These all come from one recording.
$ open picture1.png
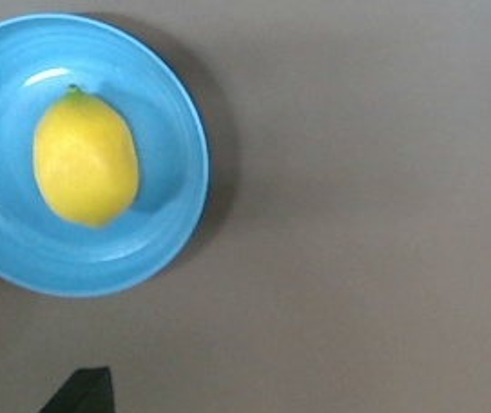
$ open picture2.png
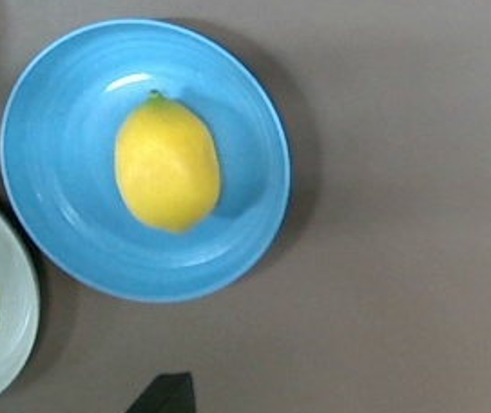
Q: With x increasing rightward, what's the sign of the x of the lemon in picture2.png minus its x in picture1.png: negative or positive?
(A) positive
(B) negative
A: A
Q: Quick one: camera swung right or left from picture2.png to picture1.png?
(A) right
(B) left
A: A
